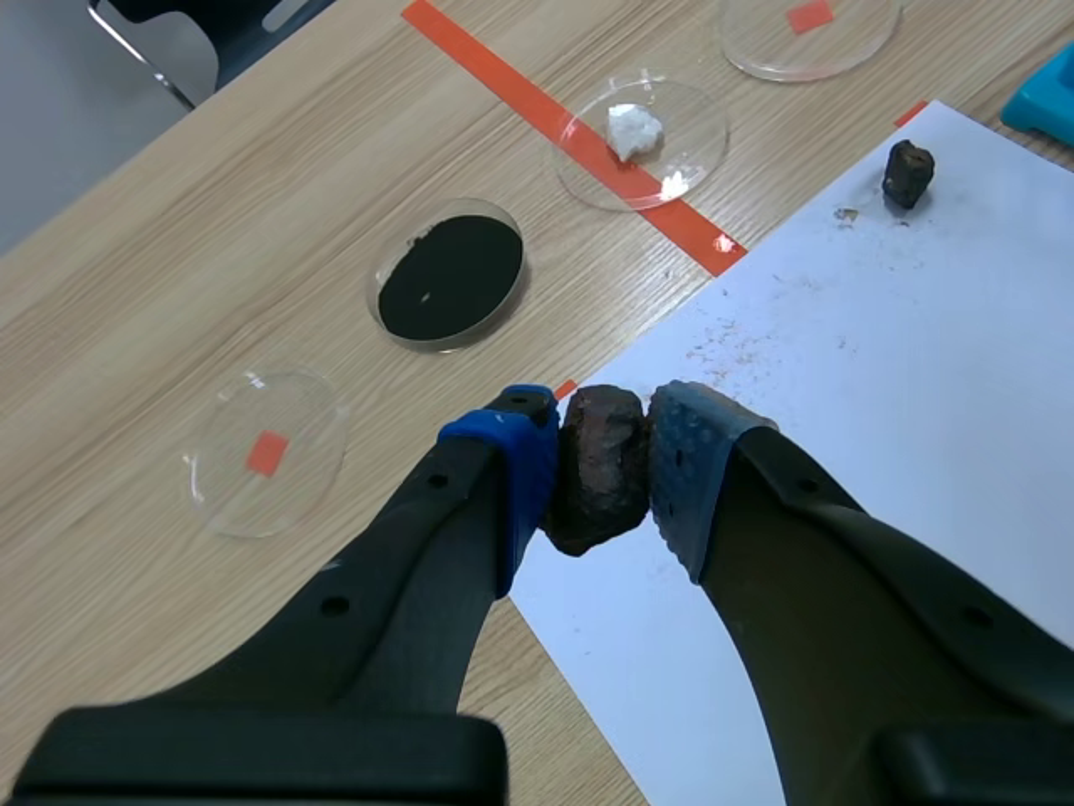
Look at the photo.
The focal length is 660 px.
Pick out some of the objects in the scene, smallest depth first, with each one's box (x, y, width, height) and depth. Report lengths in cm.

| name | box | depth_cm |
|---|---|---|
| blue plastic object | [649, 381, 125, 203] | 11.7 |
| blue plastic object | [438, 385, 121, 213] | 12.2 |
| white paper sheet | [512, 102, 562, 704] | 26.6 |
| orange tape strip | [403, 0, 342, 277] | 32.5 |
| orange tape strip | [247, 430, 42, 47] | 33.8 |
| clear petri dish | [188, 369, 159, 168] | 33.8 |
| white cotton ball | [607, 104, 56, 59] | 34.3 |
| clear petri dish | [549, 71, 179, 141] | 34.9 |
| black powder | [378, 215, 146, 126] | 34.9 |
| clear petri dish | [366, 198, 163, 155] | 35.0 |

